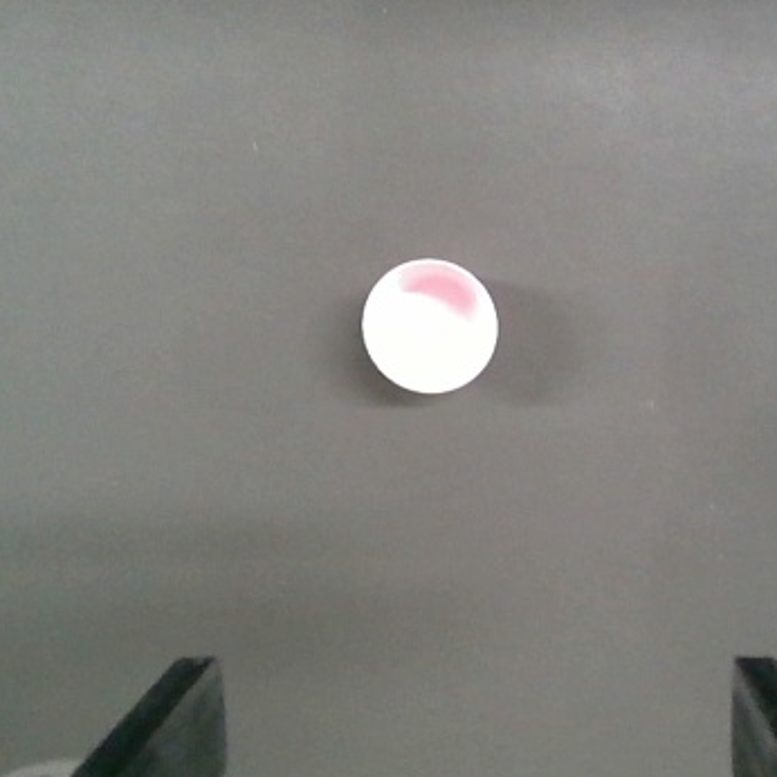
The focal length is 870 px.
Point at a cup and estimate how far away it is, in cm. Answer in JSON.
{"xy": [430, 326], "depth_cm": 51.6}
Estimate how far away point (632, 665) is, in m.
0.62
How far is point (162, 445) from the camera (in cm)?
57.5
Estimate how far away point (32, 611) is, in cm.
58.6
